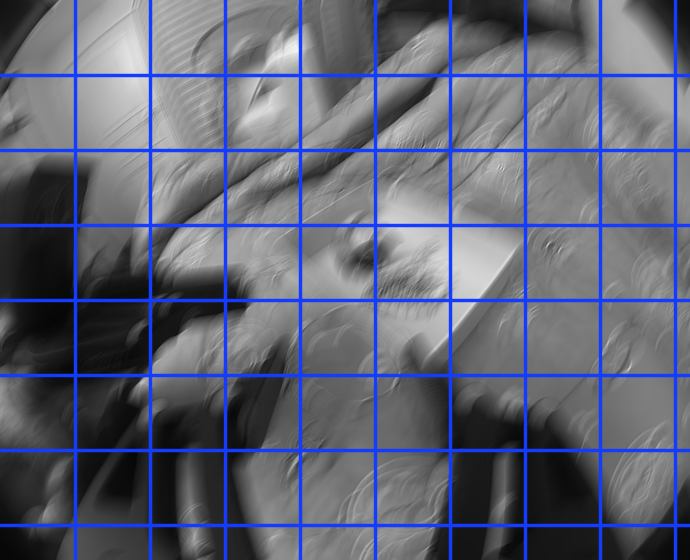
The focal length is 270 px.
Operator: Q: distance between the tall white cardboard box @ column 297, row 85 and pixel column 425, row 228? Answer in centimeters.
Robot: About 53.2 cm.
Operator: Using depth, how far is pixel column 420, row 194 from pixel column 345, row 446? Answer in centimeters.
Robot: I'd say 33.3 cm.
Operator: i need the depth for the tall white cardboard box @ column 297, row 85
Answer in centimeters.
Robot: That's 53.1 cm.
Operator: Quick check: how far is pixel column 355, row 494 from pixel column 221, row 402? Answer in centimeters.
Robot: That's roughly 14.0 cm.
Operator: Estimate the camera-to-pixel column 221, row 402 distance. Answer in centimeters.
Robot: Its depth is about 7.4 cm.
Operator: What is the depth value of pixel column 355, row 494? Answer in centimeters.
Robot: Roughly 14.1 cm from the viewpoint.
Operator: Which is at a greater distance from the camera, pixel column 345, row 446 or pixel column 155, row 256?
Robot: Pixel column 155, row 256 is further away.
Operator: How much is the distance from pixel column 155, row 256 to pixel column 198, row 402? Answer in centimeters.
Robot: Around 35.7 cm.
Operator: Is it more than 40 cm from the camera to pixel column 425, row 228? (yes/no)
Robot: no
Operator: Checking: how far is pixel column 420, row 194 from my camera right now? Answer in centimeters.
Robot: The depth is 36.3 cm.
